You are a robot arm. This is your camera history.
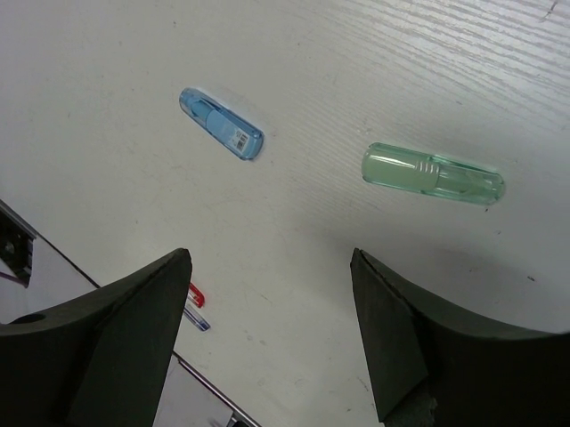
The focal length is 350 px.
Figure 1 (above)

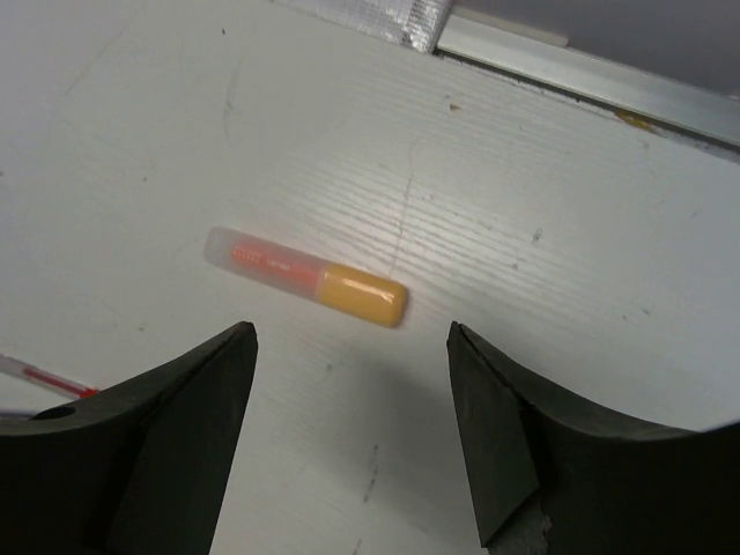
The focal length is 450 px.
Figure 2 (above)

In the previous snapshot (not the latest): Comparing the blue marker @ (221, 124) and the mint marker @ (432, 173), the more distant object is the blue marker.
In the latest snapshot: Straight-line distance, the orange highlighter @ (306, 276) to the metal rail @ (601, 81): 19cm.
